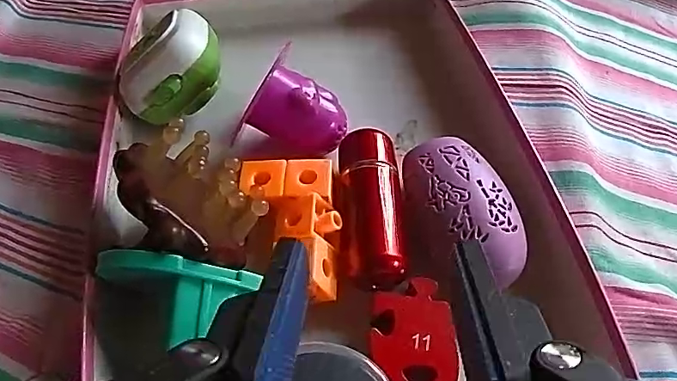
[request] If the image were wrongly displayed as its mirror image, which way would one look from the purple egg at (458,198) to find the purple cup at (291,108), left or right?
[reply] right
[request] To switch this shot from landscape to portrait, suppose you rotate it a quarter turn to the right, clockwise. Would the purple cup then sit below or above the purple egg at (458,198)?
[reply] above
